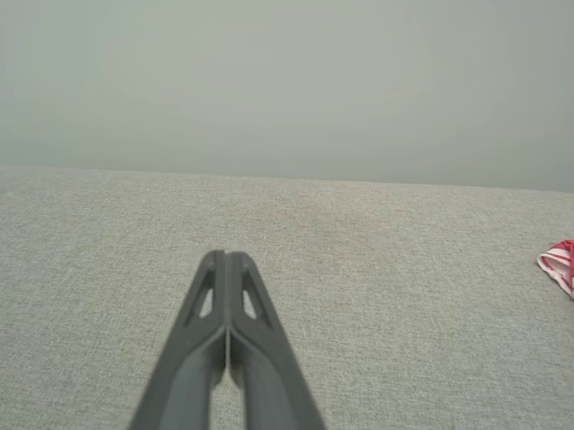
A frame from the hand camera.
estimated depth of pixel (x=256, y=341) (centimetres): 7.7
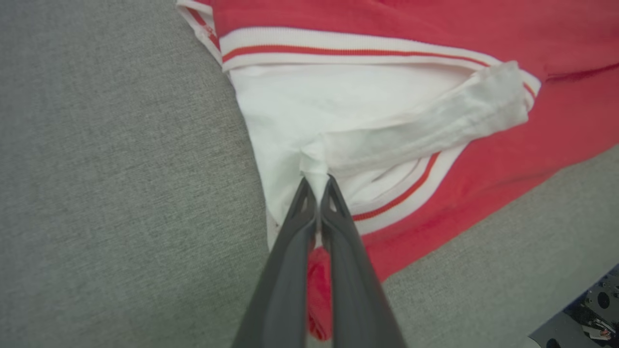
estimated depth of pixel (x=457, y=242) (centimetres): 13.1
